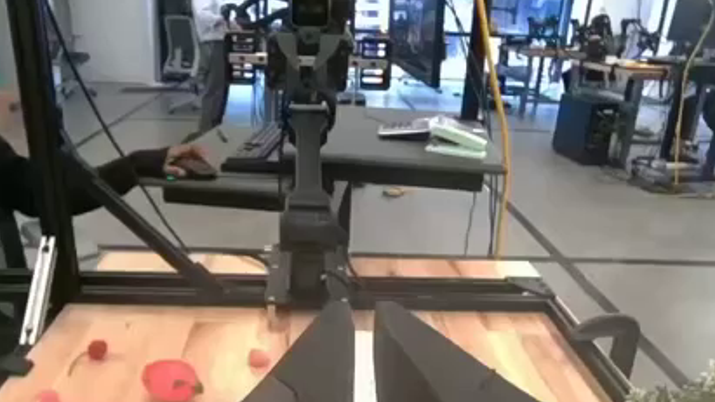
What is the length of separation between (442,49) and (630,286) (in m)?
2.22

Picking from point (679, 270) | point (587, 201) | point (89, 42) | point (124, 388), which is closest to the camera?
point (124, 388)

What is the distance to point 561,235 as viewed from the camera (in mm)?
3412

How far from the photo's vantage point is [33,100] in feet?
2.31

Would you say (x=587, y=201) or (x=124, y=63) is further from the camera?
(x=124, y=63)

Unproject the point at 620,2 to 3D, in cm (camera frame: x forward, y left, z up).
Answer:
(529.4, -234.4, 177.4)

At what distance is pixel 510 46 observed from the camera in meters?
5.36

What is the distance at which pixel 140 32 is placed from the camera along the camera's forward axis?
5.48 m

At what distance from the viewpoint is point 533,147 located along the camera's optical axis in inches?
211.38

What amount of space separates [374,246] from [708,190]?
288.3cm

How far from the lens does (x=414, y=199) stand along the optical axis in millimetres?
3750

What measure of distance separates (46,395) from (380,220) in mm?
2797

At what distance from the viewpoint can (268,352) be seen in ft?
2.36

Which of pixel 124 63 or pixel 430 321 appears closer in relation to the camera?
pixel 430 321

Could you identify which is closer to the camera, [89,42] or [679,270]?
[679,270]

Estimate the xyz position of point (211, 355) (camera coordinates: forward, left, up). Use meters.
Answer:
(0.707, 0.189, -0.200)

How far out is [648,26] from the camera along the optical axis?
17.349 ft

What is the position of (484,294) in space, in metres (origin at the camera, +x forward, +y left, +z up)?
(0.884, -0.195, -0.146)

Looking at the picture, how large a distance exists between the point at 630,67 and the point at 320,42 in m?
4.55

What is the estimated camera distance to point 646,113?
4967mm

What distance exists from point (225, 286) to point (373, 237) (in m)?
2.29

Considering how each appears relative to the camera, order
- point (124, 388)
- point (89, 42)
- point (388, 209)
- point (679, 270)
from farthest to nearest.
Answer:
point (89, 42), point (388, 209), point (679, 270), point (124, 388)

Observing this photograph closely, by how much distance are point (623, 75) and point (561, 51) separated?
22.72 inches
